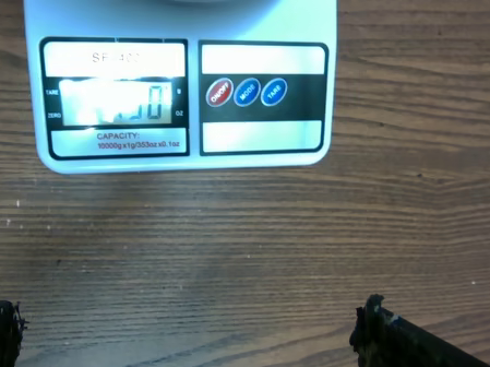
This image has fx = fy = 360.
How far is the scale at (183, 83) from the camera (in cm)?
18.1
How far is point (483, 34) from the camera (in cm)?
22.2
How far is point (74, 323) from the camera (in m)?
0.19
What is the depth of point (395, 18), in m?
0.21
